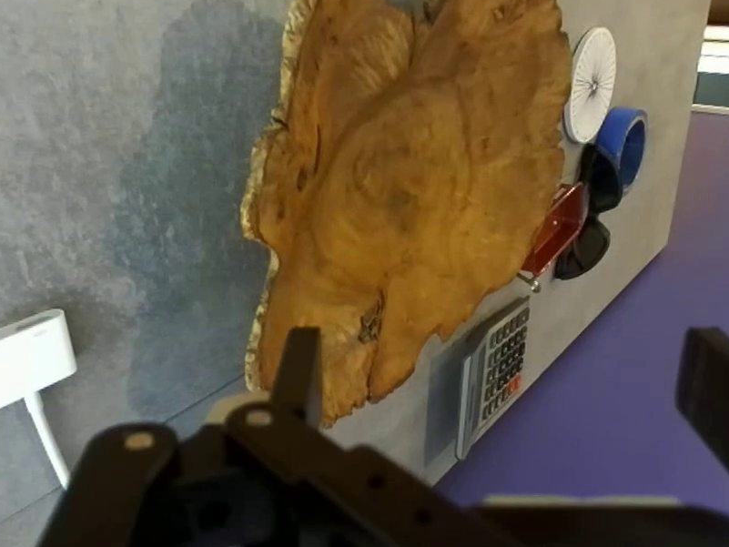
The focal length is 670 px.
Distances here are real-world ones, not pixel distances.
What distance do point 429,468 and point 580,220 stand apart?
9.68 inches

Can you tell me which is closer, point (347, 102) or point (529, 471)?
point (347, 102)

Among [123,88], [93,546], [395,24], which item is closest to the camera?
[93,546]

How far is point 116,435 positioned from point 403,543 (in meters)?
0.053

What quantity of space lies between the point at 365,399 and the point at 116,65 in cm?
21.1

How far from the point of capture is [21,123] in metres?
0.232

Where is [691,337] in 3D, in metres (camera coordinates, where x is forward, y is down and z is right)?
(0.157, 0.015, 0.077)

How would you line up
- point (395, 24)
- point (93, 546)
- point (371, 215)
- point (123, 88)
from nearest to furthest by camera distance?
point (93, 546) < point (123, 88) < point (395, 24) < point (371, 215)

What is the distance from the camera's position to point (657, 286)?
864 millimetres

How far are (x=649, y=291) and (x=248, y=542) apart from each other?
0.832 m

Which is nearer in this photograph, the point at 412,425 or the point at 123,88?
the point at 123,88

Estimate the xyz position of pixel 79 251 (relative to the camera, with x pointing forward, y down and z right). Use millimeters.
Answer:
(260, -8, -110)

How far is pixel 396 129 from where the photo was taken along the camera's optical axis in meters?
0.378

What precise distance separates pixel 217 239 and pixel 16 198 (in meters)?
0.093

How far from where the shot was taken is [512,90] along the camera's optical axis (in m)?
0.431

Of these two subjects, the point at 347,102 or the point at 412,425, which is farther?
the point at 412,425

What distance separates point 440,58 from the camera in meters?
0.377

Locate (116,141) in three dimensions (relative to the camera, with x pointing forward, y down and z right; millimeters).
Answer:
(261, -51, -96)

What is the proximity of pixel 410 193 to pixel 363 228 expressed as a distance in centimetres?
4.9

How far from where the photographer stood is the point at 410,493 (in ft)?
0.292

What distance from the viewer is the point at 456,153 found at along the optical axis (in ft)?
1.392

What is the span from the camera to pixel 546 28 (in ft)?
1.352

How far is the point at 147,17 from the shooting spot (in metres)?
0.259
